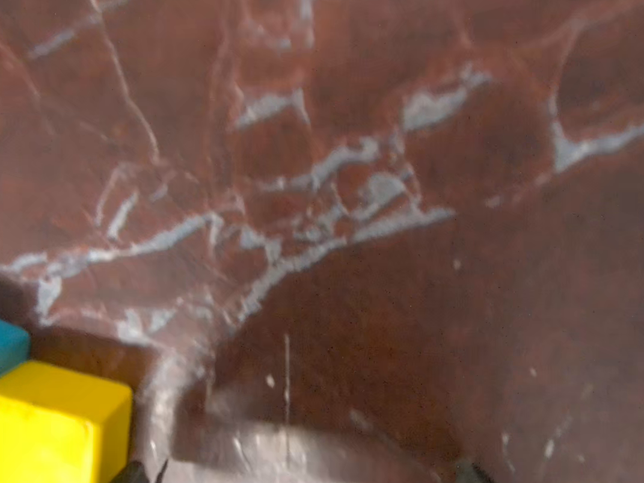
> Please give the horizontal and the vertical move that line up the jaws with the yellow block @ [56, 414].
left 2.1 inches and up 0.7 inches
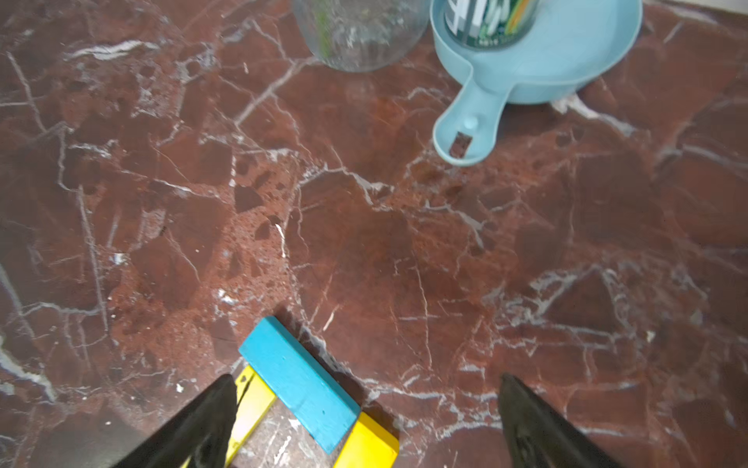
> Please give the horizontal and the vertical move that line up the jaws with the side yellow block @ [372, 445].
right 0.2 inches and down 3.8 inches
